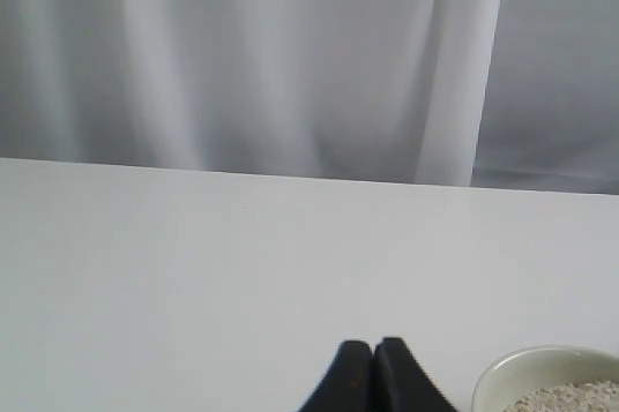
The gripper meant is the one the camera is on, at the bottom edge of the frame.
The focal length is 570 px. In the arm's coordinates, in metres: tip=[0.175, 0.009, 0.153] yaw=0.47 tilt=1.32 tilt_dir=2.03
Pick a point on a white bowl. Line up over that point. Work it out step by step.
White bowl: at (508, 375)
Where the gripper would land: below the image
Offset right in the image: about 0.090 m
Offset up in the image: about 0.154 m
Image right, in the arm's axes = (cos(yaw), sin(yaw)) = (cos(0.47), sin(0.47)) = (0.892, 0.453)
Image up, in the arm's axes = (-sin(yaw), cos(yaw)) = (-0.453, 0.892)
Move = offset right * image right + offset up * image up = 0.090 * (0.892, 0.453) + 0.154 * (-0.453, 0.892) = (0.011, 0.178) m
Target = tip + move = (0.175, 0.009) + (0.011, 0.178) = (0.186, 0.187) m
Distance to move = sqrt(0.011^2 + 0.178^2) = 0.178 m
Lined up before moving (within 0.02 m)? 0.178 >= 0.02, so no
